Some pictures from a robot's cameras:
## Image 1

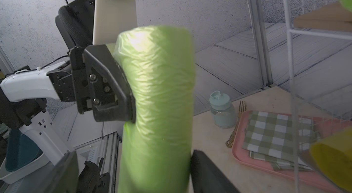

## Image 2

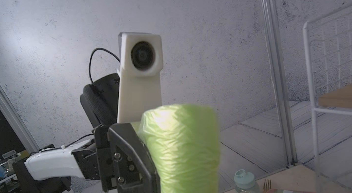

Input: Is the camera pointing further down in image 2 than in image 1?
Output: no
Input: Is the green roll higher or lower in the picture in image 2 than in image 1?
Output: lower
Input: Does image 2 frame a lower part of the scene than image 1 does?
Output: no
